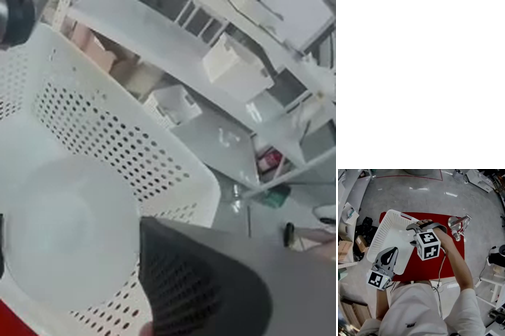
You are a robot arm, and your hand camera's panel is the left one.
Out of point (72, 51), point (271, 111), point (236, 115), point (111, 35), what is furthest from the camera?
point (271, 111)

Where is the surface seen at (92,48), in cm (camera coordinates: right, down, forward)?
(-38.3, -66.0, 105.0)

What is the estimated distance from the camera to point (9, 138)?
34.2 cm

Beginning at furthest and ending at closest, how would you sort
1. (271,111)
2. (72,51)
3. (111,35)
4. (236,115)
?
1. (271,111)
2. (236,115)
3. (111,35)
4. (72,51)

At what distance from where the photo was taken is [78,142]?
0.388 metres

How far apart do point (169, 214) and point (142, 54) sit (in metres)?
0.952

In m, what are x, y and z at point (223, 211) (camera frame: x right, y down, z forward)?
(0.487, 0.381, 2.095)

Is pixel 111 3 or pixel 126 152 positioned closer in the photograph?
pixel 126 152

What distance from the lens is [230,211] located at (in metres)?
2.156

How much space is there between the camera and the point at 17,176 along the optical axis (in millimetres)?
338

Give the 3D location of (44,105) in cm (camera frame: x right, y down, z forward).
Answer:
(-22.8, -11.4, 35.7)

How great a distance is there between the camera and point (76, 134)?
0.378m

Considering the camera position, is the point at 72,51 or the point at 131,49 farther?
the point at 131,49

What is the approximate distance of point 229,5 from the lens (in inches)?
34.51

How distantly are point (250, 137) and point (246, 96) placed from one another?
3.749 feet

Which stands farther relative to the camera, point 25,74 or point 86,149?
point 86,149

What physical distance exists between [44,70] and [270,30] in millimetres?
1177

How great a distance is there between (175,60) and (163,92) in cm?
34.2

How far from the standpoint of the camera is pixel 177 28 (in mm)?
1409

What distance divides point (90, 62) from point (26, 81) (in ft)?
0.485

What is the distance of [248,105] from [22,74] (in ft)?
4.849

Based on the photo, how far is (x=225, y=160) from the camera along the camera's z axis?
202.2 cm

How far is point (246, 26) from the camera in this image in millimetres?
945
